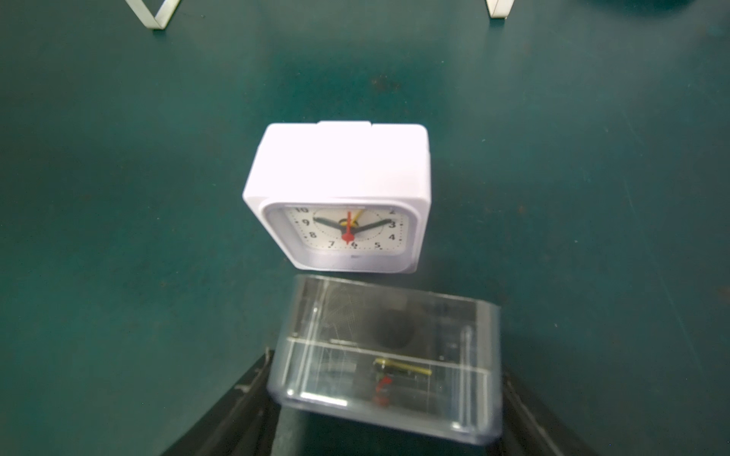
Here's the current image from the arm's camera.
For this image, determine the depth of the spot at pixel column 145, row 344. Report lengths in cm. 12.2
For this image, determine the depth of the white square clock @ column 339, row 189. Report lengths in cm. 8.3
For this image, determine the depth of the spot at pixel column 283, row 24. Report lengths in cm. 22.4
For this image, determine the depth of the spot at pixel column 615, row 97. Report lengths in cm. 17.7
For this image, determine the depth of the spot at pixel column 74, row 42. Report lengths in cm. 22.2
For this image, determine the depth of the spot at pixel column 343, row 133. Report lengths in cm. 9.2
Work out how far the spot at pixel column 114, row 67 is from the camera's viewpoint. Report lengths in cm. 20.7
